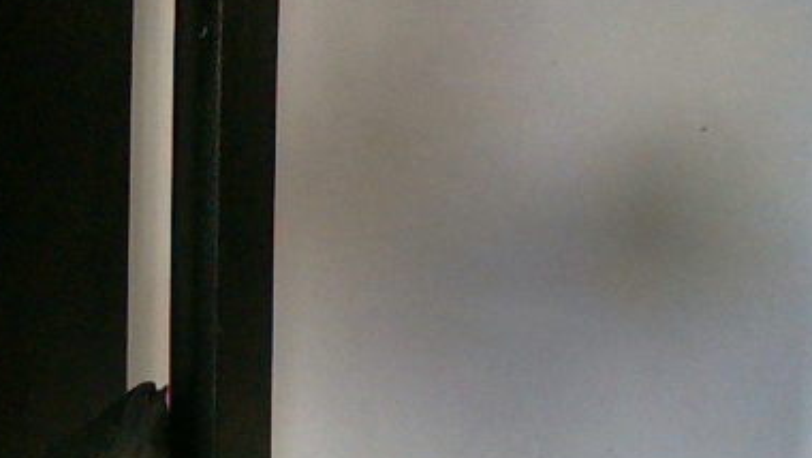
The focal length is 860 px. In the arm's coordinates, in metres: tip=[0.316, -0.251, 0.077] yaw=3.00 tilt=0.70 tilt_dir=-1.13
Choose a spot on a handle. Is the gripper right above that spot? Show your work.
Handle: pixel (225, 159)
Where the gripper would land: (690, 355)
Error right in the picture ≈ -0.027 m
Error up in the picture ≈ 0.027 m
Picture right, in the arm's axes = (cos(yaw), sin(yaw)) = (cos(3.00), sin(3.00)) = (-0.990, 0.141)
Picture up, in the arm's axes = (-sin(yaw), cos(yaw)) = (-0.141, -0.990)
Move = error right * picture right + error up * picture up = -0.027 * (-0.990, 0.141) + 0.027 * (-0.141, -0.990) = (0.023, -0.031) m
Goal = tip + move = (0.316, -0.251) + (0.023, -0.031) = (0.339, -0.282) m
Length of the move = sqrt(0.023^2 + (-0.031)^2) = 0.039 m
Lined up (within 0.02 m)? 0.039 >= 0.02, so no
